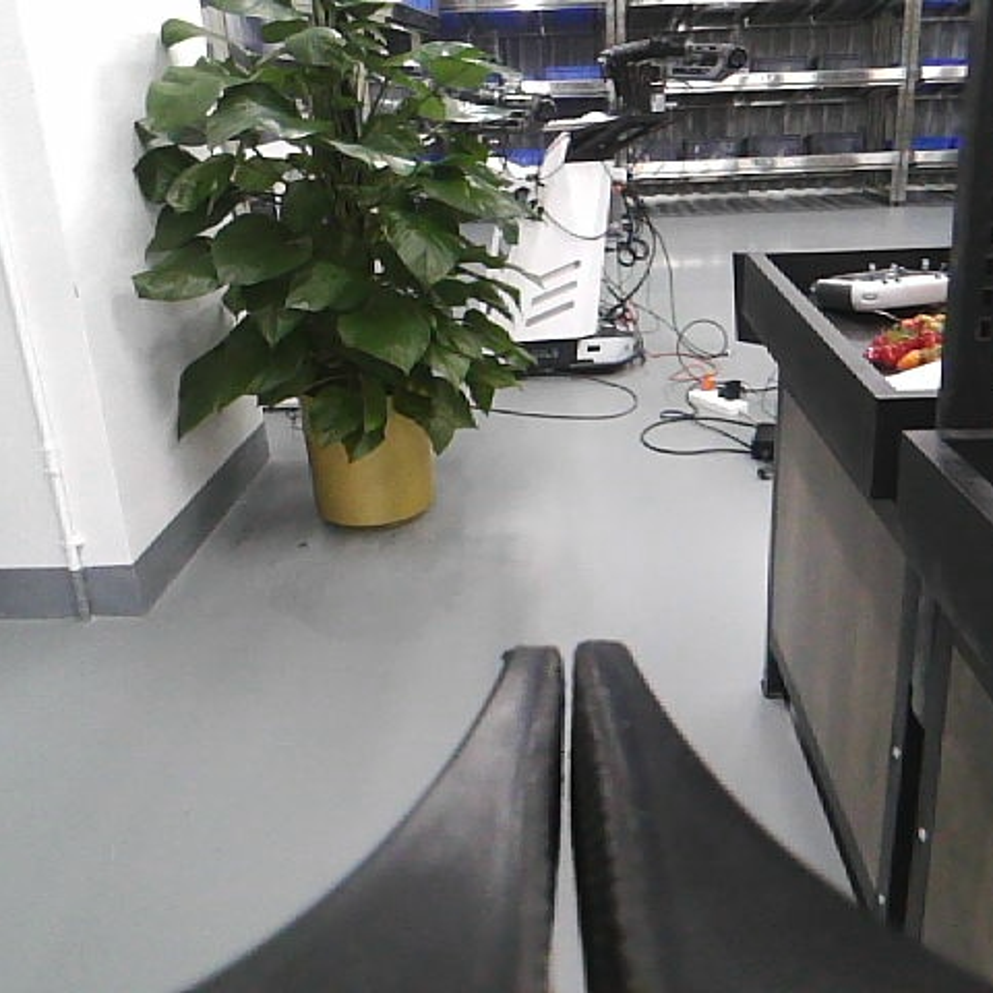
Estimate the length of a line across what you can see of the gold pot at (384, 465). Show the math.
Physical size: about 28.8 cm
Endpoints: (311, 465), (433, 465)
Size in the image = 433 - 311 = 122 px
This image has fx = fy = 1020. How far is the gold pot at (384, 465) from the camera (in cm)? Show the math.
Depth = focal length * physical size / size in the image = 1020 * 28.8 / 122 = 240.8 cm
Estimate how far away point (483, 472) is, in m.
2.811
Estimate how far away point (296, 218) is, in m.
2.156
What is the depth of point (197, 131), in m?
2.028
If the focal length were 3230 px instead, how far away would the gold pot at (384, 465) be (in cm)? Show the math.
Depth = focal length * physical size / size in the image = 3230 * 28.8 / 122 = 762.5 cm
